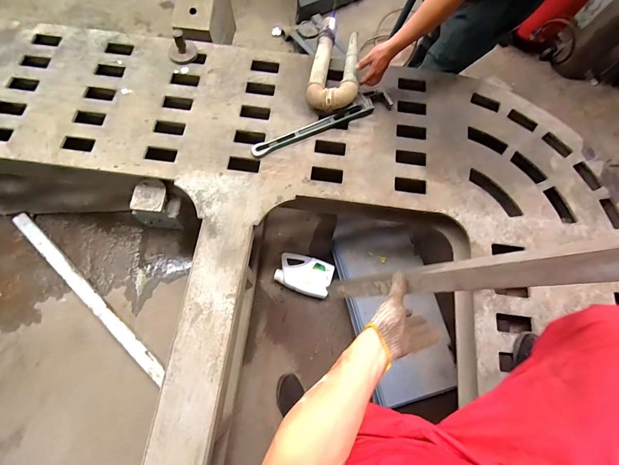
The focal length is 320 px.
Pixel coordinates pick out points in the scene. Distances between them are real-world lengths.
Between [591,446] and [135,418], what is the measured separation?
4.636 feet

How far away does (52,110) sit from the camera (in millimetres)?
1128

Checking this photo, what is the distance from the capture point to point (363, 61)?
104.8cm

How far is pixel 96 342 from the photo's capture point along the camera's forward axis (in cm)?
129.6

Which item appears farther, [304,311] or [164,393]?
[304,311]

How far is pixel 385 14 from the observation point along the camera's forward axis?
1923mm

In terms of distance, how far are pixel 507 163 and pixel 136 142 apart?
129.0cm

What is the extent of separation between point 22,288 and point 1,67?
85.7 cm

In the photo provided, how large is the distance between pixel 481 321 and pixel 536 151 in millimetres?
676

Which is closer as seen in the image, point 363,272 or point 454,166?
point 454,166

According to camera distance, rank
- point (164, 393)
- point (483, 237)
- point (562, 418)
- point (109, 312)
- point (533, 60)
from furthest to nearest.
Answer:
1. point (533, 60)
2. point (109, 312)
3. point (483, 237)
4. point (164, 393)
5. point (562, 418)

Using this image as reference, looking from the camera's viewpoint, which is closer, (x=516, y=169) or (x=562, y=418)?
(x=562, y=418)

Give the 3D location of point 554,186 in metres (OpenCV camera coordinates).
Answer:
(0.838, -0.159, 1.093)

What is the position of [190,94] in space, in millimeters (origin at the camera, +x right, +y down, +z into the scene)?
(-436, -502, 1163)

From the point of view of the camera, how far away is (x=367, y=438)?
58.0cm

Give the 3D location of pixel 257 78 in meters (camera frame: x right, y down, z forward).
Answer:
(-0.197, -0.581, 1.205)

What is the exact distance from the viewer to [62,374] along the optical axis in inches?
49.75

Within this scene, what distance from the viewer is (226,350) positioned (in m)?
0.889

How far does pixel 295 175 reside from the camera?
1.068 metres

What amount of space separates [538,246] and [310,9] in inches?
70.42

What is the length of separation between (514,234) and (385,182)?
0.451m

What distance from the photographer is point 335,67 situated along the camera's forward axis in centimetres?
121.7

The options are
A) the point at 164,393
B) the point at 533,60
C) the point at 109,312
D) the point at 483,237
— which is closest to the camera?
the point at 164,393
